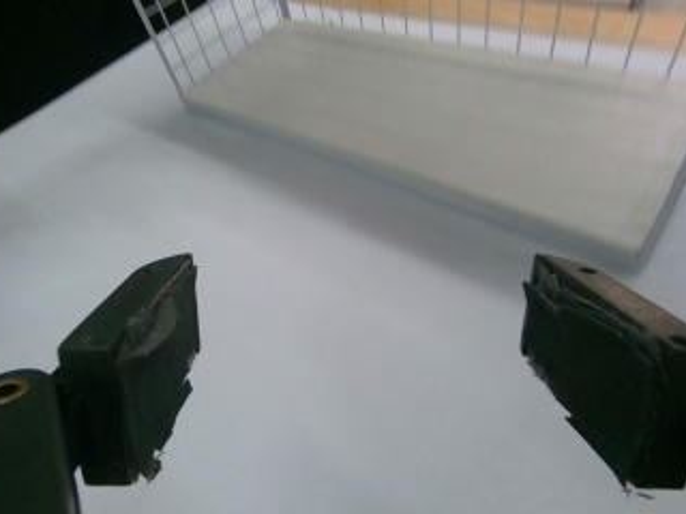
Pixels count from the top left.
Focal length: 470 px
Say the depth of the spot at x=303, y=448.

The spot at x=303, y=448 sits about 22.2 cm away.

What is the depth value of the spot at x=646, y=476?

Estimated at 7.1 cm.

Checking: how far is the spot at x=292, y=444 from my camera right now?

22.4 cm, roughly.

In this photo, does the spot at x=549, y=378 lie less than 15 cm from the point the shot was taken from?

yes

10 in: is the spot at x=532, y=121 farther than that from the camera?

yes

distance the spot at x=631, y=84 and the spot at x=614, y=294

approx 30.4 cm

